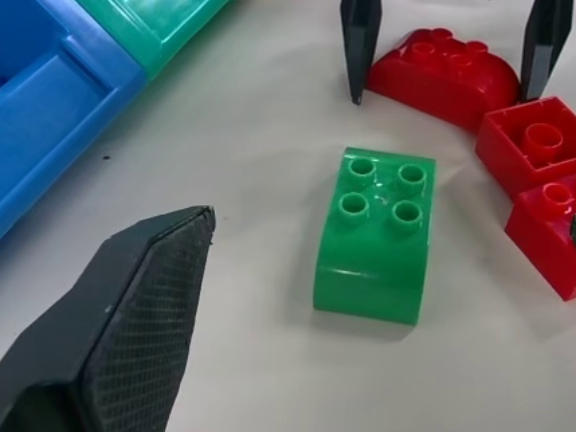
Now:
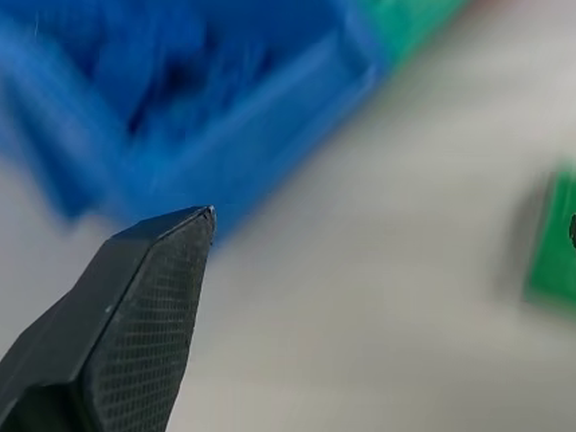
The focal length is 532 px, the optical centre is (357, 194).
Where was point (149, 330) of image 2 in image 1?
on the gripper
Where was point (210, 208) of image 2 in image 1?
on the gripper
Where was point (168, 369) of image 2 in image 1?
on the gripper
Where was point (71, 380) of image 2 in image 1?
on the gripper
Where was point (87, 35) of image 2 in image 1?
out of view
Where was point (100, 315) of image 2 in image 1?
on the gripper
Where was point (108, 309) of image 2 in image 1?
on the gripper
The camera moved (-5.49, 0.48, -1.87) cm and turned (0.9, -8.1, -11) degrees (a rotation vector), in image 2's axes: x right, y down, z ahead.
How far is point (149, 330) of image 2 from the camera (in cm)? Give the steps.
Same point in image 1: it moves with the camera, so can't triangulate
Depth by eye ~ 7.0 cm
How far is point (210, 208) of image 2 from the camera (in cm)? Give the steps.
Same point in image 1: it moves with the camera, so can't triangulate
Depth by eye ~ 10.2 cm
